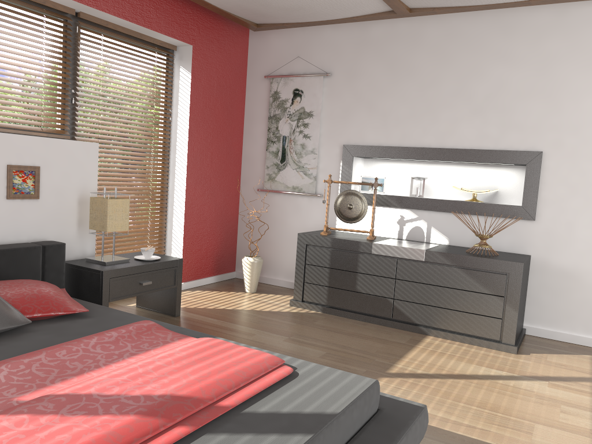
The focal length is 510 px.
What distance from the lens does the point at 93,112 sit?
3.74m

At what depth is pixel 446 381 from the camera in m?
2.83

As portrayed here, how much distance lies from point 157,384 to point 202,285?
3069mm

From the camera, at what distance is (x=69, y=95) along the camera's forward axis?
3.60m

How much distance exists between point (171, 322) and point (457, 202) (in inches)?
92.8

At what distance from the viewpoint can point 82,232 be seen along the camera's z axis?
3.45 meters

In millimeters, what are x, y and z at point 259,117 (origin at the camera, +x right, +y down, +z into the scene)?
(-356, -1019, 4978)

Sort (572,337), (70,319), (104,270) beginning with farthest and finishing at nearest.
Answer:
(572,337) → (104,270) → (70,319)

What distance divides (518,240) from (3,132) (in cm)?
363

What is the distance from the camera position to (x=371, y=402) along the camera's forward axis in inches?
75.5

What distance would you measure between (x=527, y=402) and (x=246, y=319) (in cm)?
192

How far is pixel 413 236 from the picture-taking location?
14.0 ft

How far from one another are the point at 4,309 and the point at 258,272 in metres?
2.49

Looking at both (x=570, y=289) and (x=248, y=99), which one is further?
(x=248, y=99)

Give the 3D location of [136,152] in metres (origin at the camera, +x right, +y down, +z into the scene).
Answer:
(-1.32, -0.57, 4.22)

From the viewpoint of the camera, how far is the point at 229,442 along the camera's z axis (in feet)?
4.77

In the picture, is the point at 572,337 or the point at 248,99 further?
the point at 248,99

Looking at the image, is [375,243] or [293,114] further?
[293,114]

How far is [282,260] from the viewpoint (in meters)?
4.92

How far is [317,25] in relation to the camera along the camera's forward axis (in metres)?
4.40

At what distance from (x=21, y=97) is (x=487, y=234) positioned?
11.3ft

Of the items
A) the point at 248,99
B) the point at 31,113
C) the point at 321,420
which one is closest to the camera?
the point at 321,420

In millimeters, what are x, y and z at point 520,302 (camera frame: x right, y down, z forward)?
(1508, 538, 3443)
